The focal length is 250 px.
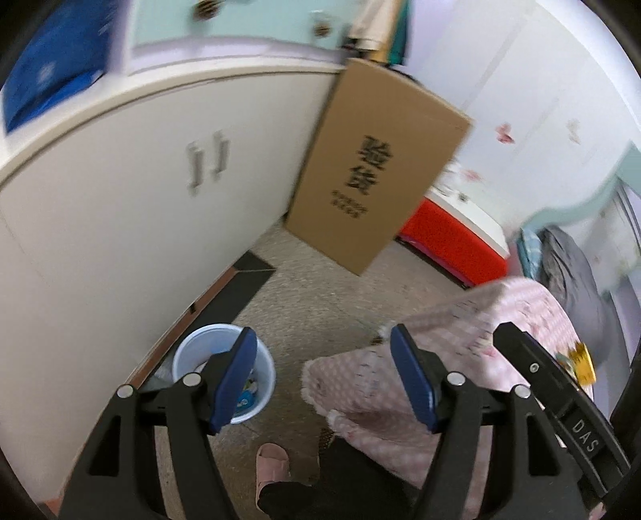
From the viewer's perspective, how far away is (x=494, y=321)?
23.9 centimetres

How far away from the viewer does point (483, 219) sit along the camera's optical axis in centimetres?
120.6

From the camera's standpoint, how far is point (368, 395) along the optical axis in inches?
14.24

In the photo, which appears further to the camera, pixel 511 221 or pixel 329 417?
pixel 511 221

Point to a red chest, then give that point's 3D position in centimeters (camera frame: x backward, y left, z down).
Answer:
(449,240), at (-119.7, -68.2, -14.4)

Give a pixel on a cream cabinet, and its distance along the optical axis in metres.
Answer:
(140, 200), 0.323 metres

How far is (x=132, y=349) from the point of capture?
19.65 inches

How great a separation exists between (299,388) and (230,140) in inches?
30.28

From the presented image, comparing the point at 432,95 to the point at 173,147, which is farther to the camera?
the point at 432,95

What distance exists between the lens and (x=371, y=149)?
74.3 cm

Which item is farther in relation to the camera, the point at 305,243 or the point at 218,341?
the point at 305,243

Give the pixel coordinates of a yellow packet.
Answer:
(583,362)

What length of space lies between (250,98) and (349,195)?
56.0 cm

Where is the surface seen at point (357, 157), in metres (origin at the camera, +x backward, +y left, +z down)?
(-0.782, -0.122, -0.376)

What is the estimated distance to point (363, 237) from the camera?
3.297ft

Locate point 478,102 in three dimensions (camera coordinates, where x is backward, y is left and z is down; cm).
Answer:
(-90.9, -84.5, -89.5)

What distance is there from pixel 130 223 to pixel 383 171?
74.8 centimetres

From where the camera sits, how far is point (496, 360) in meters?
0.203

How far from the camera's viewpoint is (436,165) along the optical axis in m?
0.678

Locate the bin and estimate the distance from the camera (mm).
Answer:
[188, 356], 547 mm

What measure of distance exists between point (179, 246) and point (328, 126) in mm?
609
